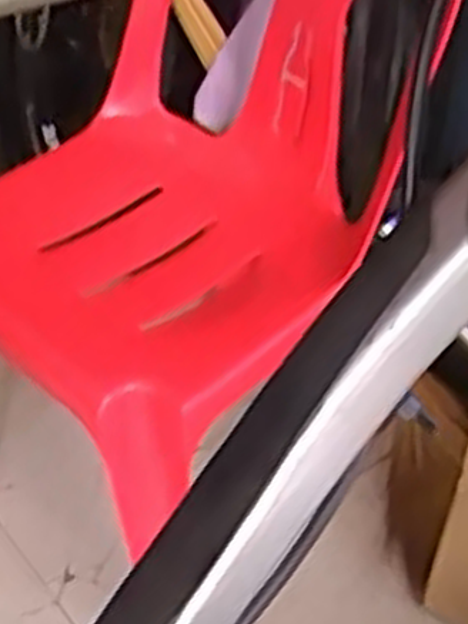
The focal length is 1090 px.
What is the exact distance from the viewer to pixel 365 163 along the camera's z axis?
47.41 inches

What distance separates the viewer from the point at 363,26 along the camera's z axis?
45.57 inches

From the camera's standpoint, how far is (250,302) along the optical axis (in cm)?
108.7

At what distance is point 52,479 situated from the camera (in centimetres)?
137.8

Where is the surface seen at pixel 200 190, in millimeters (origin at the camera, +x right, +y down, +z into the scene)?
(-36, -131, 1175)

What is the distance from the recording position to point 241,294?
109.7 cm

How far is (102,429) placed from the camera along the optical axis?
0.983 m

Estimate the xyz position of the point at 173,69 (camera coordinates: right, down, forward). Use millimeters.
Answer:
(-68, -275, 1241)

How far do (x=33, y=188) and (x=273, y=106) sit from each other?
27.0 centimetres

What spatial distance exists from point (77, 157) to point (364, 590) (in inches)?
22.69

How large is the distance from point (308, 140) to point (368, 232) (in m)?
0.139

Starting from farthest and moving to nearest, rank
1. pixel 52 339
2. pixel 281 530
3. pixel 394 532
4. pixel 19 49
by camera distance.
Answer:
pixel 19 49 → pixel 394 532 → pixel 52 339 → pixel 281 530

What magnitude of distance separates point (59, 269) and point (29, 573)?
42.5 cm

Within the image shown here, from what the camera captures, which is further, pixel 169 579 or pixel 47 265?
pixel 47 265

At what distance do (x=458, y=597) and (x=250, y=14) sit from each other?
67.4cm

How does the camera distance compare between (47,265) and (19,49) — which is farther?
(19,49)

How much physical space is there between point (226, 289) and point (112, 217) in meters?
0.156

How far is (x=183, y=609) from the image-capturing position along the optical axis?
0.827ft

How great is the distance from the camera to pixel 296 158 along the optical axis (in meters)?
1.168

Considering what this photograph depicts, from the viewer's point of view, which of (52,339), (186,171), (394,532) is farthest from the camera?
(394,532)

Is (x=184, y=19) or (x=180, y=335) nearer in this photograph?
(x=180, y=335)

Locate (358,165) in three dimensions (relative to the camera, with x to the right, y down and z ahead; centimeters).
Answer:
(13.9, -16.3, 121.3)

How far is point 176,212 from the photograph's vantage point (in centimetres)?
116.9
